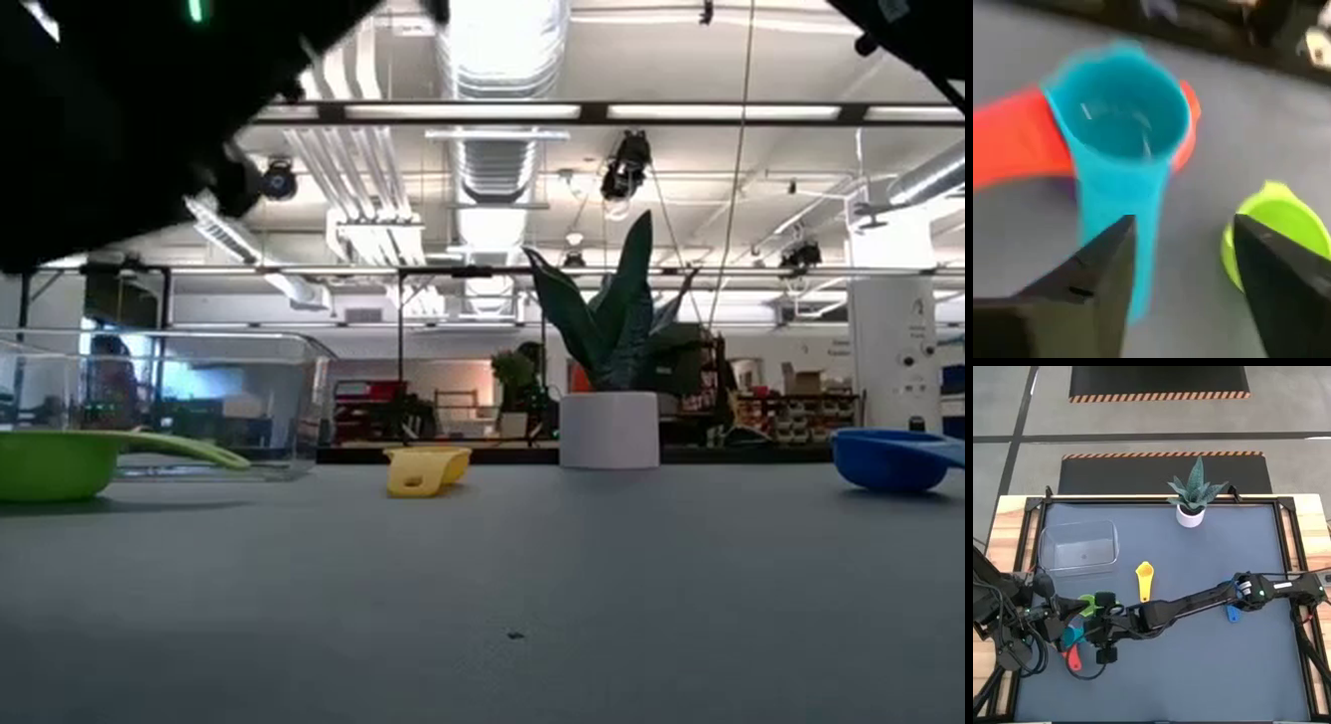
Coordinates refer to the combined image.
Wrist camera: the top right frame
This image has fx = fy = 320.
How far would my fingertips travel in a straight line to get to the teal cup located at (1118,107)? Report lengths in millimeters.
106 mm.
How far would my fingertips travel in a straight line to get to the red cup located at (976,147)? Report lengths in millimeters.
105 mm.
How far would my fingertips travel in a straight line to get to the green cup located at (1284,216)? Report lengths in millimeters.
119 mm.
